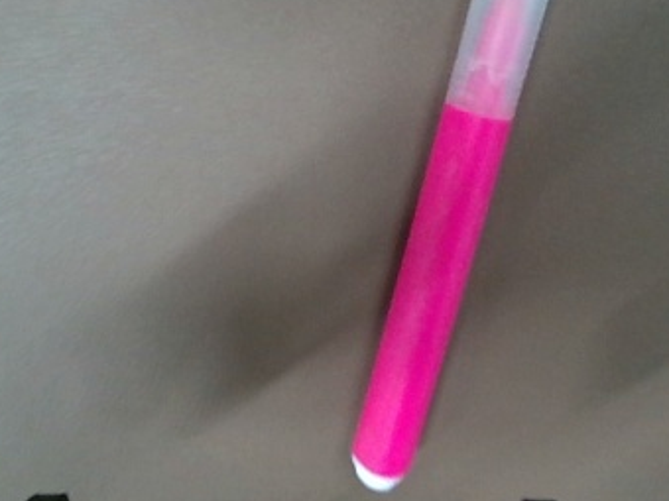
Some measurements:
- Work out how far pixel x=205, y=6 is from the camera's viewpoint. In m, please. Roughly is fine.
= 0.16
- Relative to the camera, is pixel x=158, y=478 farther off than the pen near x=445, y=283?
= yes
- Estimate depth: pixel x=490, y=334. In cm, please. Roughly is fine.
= 19
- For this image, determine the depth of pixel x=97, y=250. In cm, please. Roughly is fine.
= 18
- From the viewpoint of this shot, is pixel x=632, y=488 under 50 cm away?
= yes
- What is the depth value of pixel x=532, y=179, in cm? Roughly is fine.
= 18
